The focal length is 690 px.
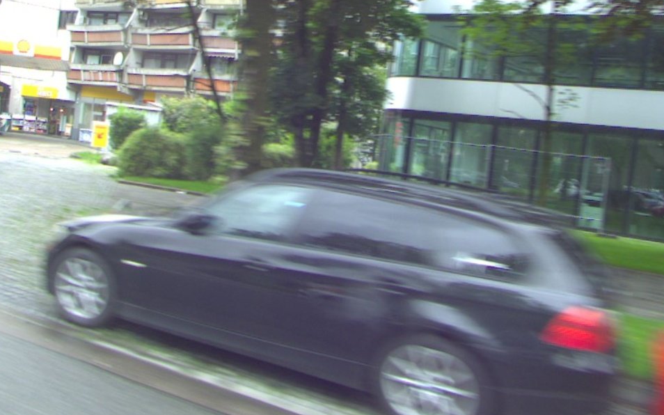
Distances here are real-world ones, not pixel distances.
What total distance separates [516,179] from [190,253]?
26.7 metres

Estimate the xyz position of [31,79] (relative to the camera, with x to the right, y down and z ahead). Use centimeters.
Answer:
(-2298, -937, 4962)

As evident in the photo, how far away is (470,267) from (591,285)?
64 cm

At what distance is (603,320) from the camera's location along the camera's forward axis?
4.09 m

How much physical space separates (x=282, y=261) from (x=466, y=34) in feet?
55.5

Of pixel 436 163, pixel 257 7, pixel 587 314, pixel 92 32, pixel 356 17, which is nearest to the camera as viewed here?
pixel 587 314

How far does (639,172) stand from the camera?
75.5ft

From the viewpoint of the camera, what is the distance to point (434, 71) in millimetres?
26930

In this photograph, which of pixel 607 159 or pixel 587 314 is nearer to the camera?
pixel 587 314

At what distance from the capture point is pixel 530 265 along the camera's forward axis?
420 centimetres

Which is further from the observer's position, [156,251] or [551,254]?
[156,251]

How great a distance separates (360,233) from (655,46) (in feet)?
67.8

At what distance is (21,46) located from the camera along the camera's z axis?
105 feet

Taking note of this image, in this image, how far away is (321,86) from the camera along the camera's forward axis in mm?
14922

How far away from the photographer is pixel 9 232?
8392 millimetres

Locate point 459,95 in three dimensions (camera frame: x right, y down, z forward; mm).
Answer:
(4399, -3818, 24953)

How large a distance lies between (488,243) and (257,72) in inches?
171

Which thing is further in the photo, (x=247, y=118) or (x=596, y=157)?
(x=596, y=157)

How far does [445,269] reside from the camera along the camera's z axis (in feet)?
13.6

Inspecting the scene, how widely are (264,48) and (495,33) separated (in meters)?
10.7

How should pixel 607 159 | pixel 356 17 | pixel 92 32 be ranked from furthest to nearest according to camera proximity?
pixel 92 32 > pixel 607 159 > pixel 356 17

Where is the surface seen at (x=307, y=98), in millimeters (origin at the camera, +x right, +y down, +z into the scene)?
(-543, -2240, 14598)

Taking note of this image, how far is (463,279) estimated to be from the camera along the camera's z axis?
165 inches
